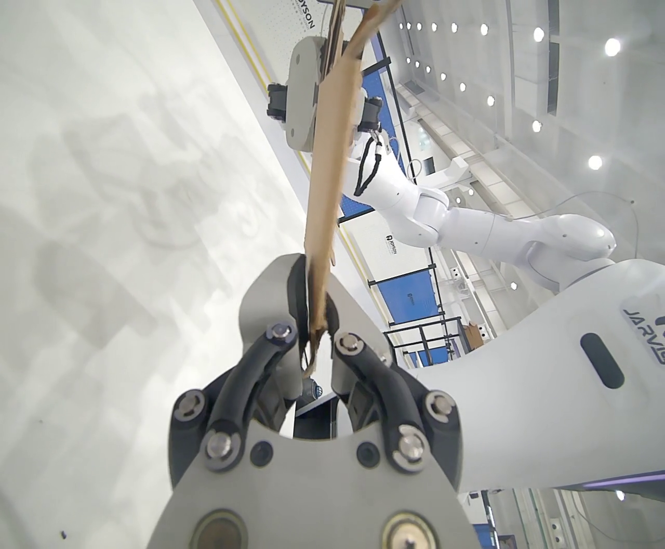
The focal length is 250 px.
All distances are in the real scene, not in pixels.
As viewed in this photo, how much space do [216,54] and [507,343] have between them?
70.6 cm

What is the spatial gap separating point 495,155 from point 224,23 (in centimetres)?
531.5

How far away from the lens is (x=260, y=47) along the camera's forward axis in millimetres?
2251

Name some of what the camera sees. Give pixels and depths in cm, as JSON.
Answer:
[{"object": "carton", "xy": [328, 171], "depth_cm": 9.5}]

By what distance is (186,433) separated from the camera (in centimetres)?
6.5

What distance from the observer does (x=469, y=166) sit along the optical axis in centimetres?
541.2

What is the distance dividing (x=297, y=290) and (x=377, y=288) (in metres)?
4.09

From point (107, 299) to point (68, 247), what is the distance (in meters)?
0.04

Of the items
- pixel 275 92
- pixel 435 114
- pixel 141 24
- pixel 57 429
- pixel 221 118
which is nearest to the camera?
pixel 57 429

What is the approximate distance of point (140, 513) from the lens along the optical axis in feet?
0.50

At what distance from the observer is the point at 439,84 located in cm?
566.6

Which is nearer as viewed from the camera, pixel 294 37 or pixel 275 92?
pixel 275 92

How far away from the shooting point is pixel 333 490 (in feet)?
0.17

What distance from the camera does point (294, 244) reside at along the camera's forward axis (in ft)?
1.83

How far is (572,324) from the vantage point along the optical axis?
0.31 metres

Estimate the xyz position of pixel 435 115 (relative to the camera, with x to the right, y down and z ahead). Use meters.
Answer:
(2.895, -4.027, 5.930)

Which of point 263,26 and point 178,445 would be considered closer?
point 178,445

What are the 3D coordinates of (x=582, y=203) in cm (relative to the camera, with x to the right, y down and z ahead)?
(403.5, -115.1, 351.0)
